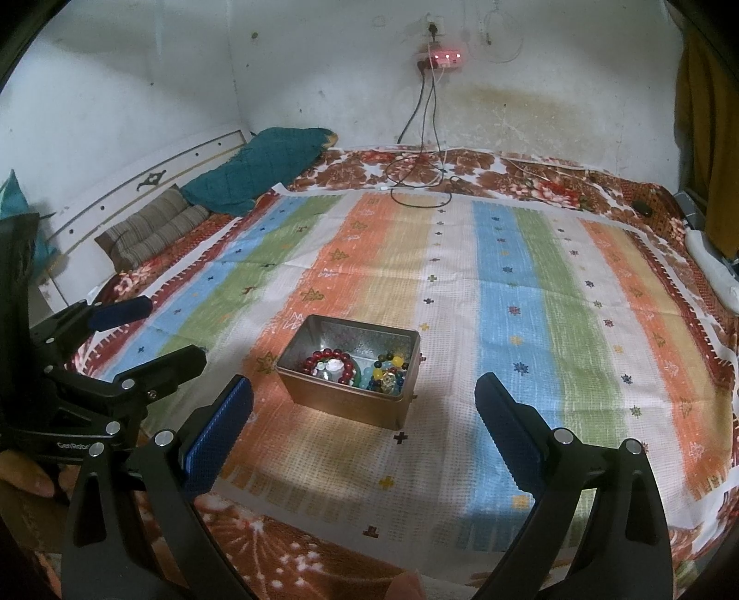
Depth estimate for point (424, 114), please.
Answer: 92.2cm
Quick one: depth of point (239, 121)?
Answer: 109.7cm
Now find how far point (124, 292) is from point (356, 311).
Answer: 61.4cm
